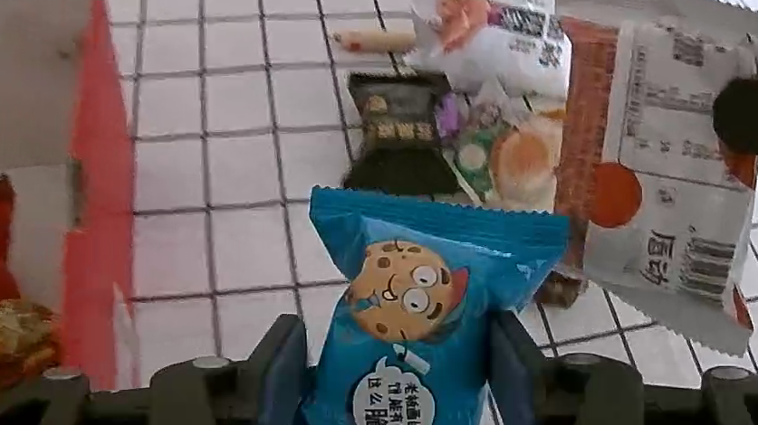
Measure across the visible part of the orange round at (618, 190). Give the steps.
Physical span ≈ 1.8 cm
Endpoints: (615, 228), (620, 165)
Span in the image = sqrt((620 - 615)^2 + (228 - 165)^2) = 63 px
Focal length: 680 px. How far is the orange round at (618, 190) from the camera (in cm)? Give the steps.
Distance = focal length * physical span / span in the image = 680 * 1.8 / 63 = 19.4 cm
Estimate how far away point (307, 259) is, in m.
0.31
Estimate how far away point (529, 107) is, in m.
0.39
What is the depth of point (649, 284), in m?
0.18
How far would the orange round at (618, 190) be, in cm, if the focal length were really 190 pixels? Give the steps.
Distance = focal length * physical span / span in the image = 190 * 1.8 / 63 = 5.4 cm
